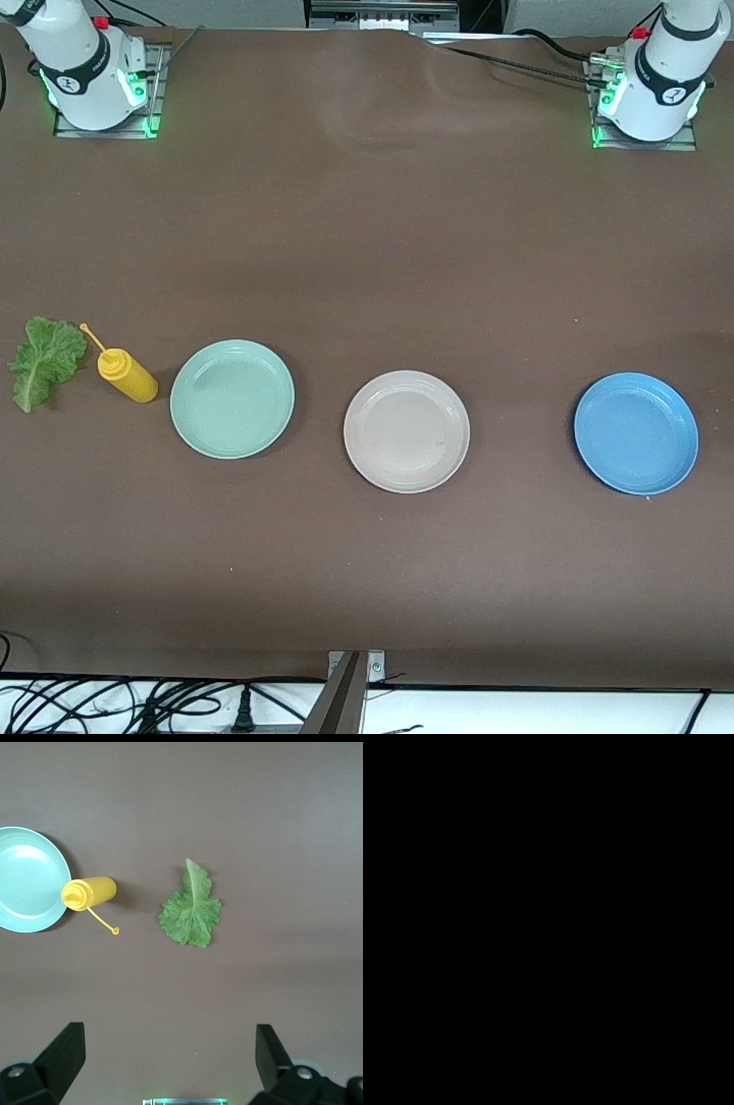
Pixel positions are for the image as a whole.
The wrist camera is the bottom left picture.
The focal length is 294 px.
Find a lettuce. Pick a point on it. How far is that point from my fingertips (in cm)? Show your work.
Where the fingertips would meet: at (172, 1031), depth ≈ 16.4 cm
Lettuce: at (191, 909), depth ≈ 56.5 cm
Ahead = object depth - fingertip depth = 56.5 - 16.4 = 40.1 cm
Right of the fingertips ≈ 0.9 cm
Down from the fingertips ≈ -8.9 cm
Total distance = √(ahead² + right² + down²) = √(40.1² + 0.9² + (-8.9)²) = 41.1 cm
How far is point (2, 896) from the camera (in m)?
0.574
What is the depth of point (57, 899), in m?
0.572
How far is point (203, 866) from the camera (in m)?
0.564
